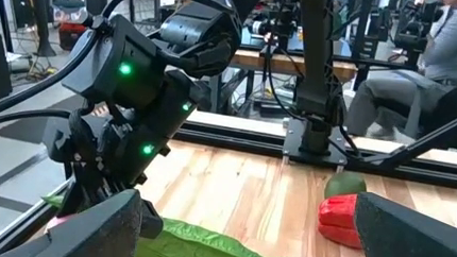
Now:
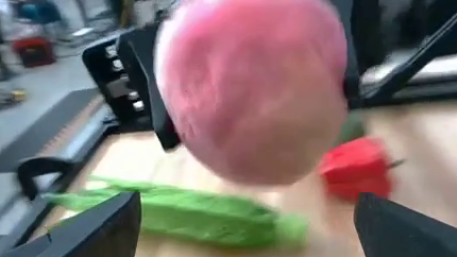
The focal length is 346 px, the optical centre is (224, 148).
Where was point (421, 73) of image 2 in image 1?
[423, 156]
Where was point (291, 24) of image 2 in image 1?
moved
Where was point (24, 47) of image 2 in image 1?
[70, 31]
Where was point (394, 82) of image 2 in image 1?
[400, 157]
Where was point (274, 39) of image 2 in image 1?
moved
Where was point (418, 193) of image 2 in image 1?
hidden
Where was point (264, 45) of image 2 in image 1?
moved
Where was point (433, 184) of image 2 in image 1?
hidden
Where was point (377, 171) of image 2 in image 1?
hidden
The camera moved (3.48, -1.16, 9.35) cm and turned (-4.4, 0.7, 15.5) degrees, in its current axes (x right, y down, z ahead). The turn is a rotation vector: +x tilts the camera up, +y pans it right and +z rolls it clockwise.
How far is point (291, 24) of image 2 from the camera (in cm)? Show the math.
In image 1: it moved, so can't triangulate
Estimated depth ≈ 10.0 cm
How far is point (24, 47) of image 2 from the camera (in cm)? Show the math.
In image 1: (70, 31)
Lens distortion: small
With the camera's turn undone = (70, 31) rotated by (4.4, -0.7, -15.5) degrees = (31, 48)
Disparity in x = 31 − 24 = 7 px, too small to triangulate
Estimated depth ≈ 438.4 cm
